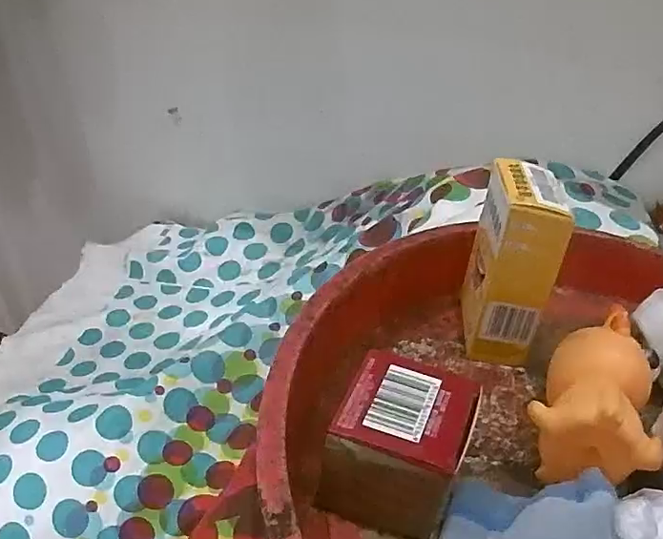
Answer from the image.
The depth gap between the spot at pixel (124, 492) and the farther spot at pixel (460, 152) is 7.3 inches.
